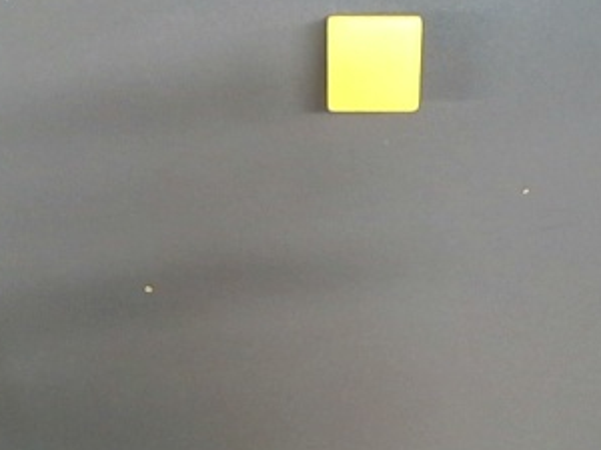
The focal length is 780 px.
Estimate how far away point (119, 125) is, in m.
0.469
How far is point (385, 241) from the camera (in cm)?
48.9
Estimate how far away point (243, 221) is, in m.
0.487
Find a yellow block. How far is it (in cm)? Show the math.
Position in the image: (373, 49)
Endpoints: (374, 15), (374, 111)
Size in the image = 111 - 15 = 96 px
True size ~ 4.9 cm
Distance = focal length * true size / size in the image = 780 * 4.9 / 96 = 39.8 cm
